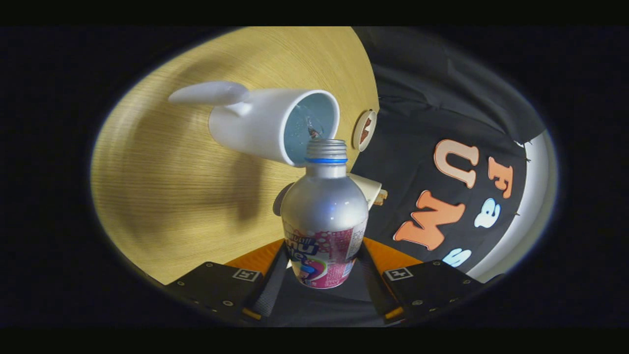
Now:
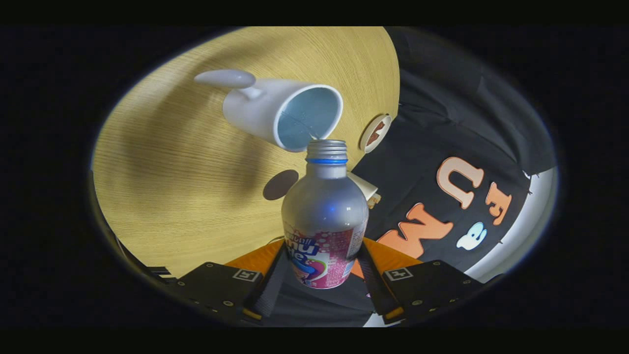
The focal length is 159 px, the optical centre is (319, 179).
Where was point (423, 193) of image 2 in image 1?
[426, 180]
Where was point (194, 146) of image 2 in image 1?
[188, 176]
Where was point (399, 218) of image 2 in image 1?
[410, 209]
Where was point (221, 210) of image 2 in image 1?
[233, 238]
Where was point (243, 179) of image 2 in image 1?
[246, 201]
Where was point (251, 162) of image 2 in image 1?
[252, 182]
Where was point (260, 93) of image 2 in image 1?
[251, 107]
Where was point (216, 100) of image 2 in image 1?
[200, 121]
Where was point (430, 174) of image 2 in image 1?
[427, 160]
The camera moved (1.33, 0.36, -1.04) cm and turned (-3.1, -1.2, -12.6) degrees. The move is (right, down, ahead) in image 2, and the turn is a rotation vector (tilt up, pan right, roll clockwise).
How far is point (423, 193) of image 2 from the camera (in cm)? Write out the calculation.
Same point in image 1: (426, 180)
Lens distortion: too large to triangulate
Depth by eye ~ 58.1 cm
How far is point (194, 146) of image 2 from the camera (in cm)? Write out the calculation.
Same point in image 1: (188, 176)
Lens distortion: too large to triangulate
Depth by eye ~ 12.1 cm
